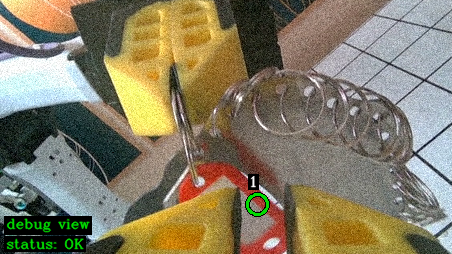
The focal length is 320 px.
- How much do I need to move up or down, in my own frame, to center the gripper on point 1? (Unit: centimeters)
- Down: 1.4 cm
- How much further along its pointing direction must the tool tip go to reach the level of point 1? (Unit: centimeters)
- 1.2 cm
